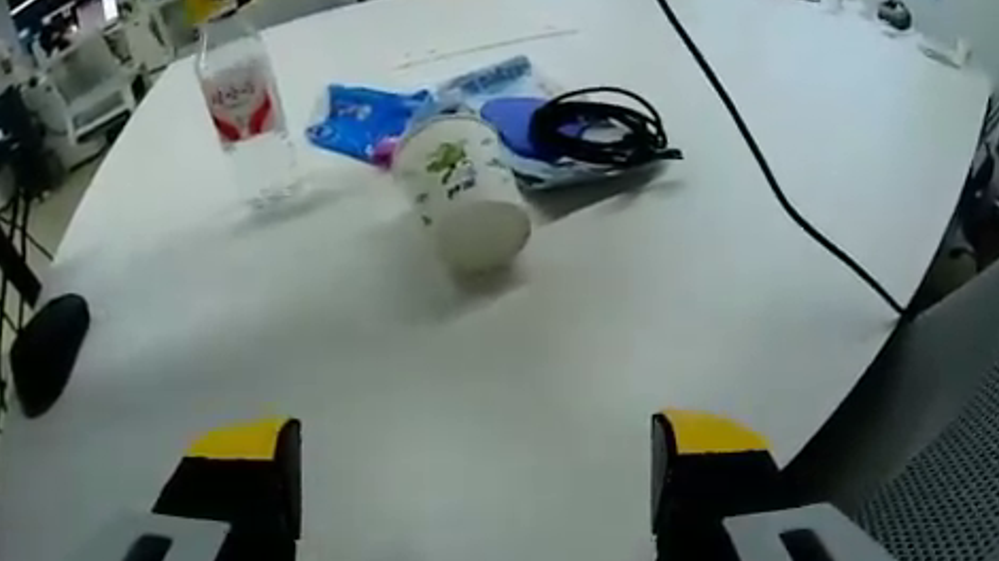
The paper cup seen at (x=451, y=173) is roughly 2.1 in across.
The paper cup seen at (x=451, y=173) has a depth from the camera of 9.7 in.
